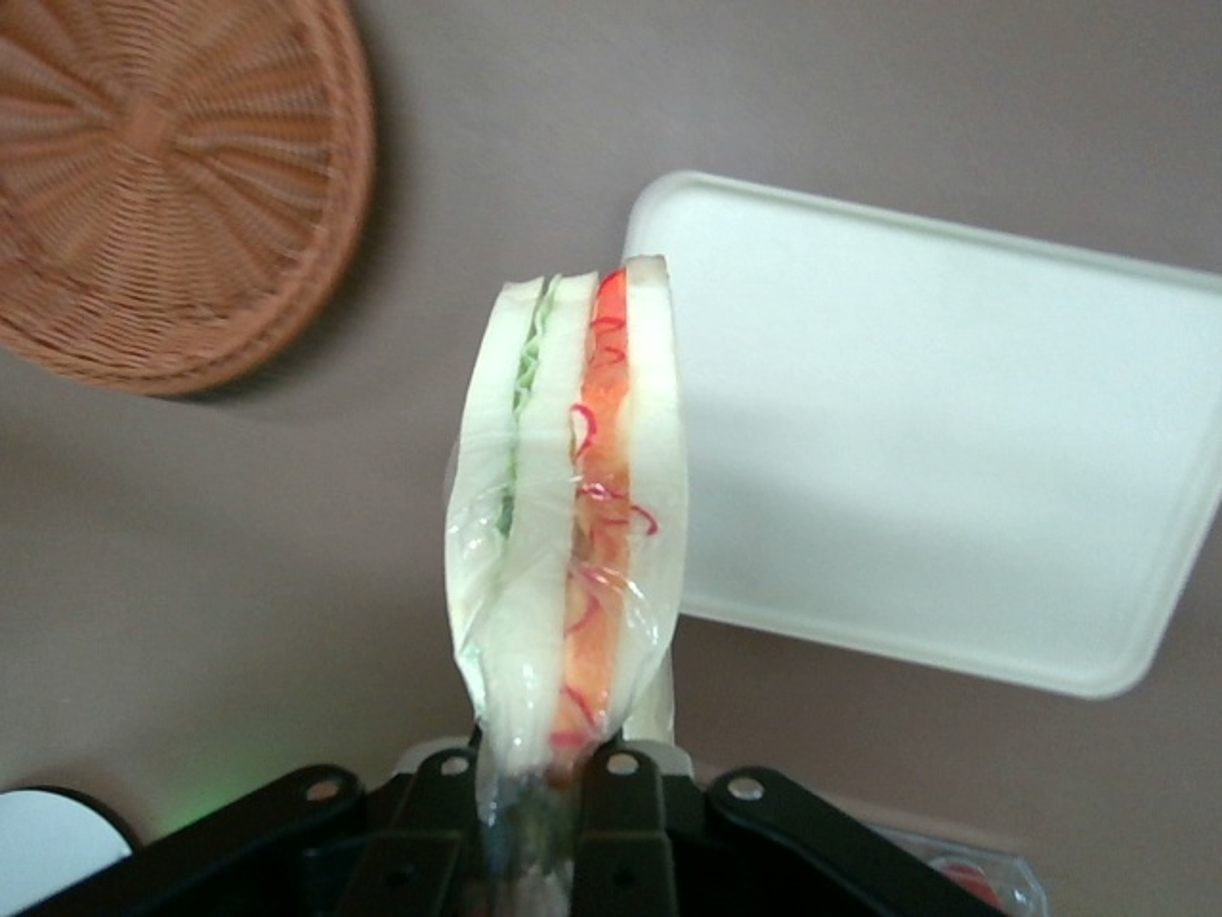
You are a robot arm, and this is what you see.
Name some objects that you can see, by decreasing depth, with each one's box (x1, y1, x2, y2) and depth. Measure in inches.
- clear plastic package: [871, 825, 1050, 917]; 20.2 in
- white plastic tray: [626, 172, 1222, 697]; 17.9 in
- brown wicker basket: [0, 0, 374, 394]; 17.3 in

